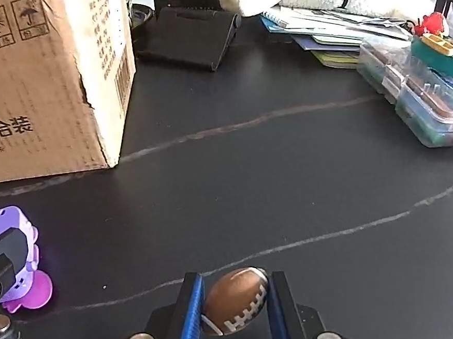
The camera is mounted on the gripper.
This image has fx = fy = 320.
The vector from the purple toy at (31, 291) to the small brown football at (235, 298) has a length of 12.0 centimetres.
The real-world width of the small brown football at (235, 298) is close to 1.9 centimetres.
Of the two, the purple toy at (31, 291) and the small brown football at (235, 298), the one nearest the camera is the small brown football.
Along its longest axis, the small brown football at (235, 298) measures 3.2 centimetres.
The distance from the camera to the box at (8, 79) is 14.1 centimetres.
